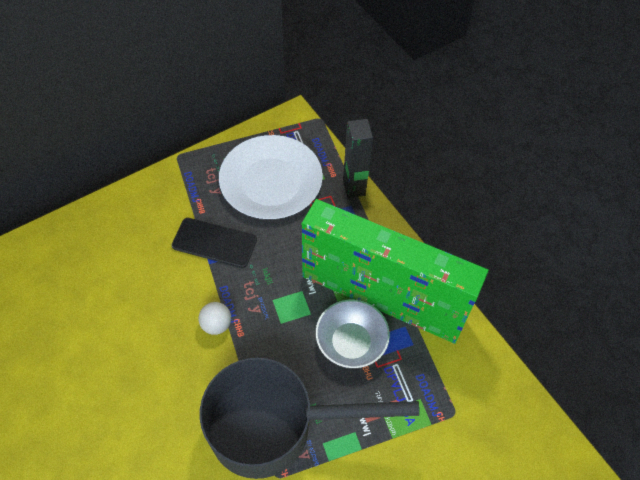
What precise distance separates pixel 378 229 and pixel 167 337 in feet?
1.391

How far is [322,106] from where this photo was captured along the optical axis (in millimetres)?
2386

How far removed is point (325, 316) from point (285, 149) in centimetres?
39.2

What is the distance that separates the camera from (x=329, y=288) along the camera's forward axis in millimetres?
1285

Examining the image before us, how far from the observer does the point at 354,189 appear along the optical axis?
53.84 inches

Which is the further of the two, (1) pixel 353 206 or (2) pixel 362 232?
(1) pixel 353 206

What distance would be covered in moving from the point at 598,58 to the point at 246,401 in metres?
1.993

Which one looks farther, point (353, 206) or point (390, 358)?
point (353, 206)

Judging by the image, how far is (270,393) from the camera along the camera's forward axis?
46.41 inches

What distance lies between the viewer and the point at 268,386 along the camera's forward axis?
118.5 centimetres

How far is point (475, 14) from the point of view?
8.636 ft

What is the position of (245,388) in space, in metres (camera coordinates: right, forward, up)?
(-0.126, 1.183, -0.252)

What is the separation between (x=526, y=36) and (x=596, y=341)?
120.8 centimetres

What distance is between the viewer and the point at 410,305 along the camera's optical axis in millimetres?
1193

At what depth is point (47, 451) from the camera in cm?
112.9

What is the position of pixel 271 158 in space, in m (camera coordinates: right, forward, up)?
(-0.100, 1.434, 0.168)

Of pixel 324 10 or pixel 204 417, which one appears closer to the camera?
pixel 204 417

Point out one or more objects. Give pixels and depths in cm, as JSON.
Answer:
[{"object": "box", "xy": [357, 157], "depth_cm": 128.0}, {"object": "ball", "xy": [214, 318], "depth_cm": 119.4}]
